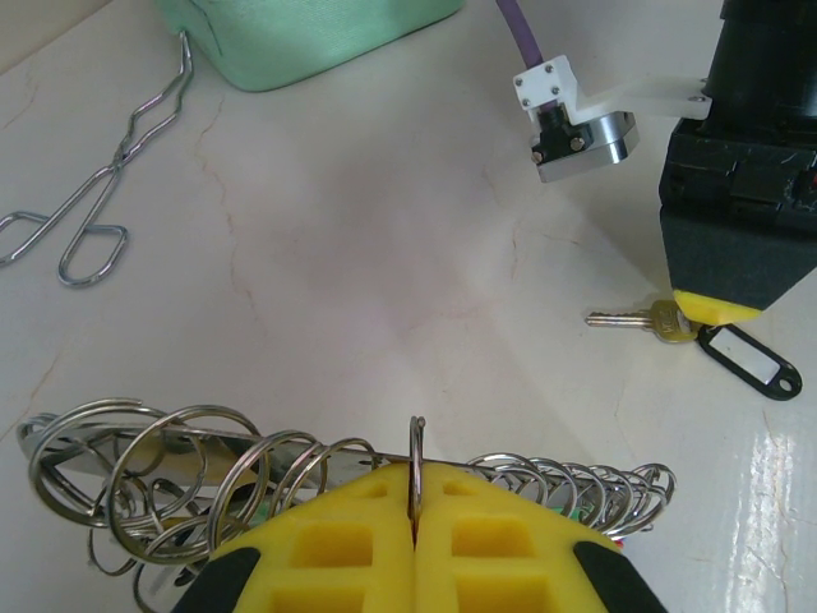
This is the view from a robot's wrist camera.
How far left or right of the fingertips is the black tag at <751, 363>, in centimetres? right by 16.1
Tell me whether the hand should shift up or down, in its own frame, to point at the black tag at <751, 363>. down
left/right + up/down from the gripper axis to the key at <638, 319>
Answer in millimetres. right by 114, then down by 45
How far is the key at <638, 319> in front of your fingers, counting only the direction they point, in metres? 0.158
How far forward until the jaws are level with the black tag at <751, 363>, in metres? 0.134
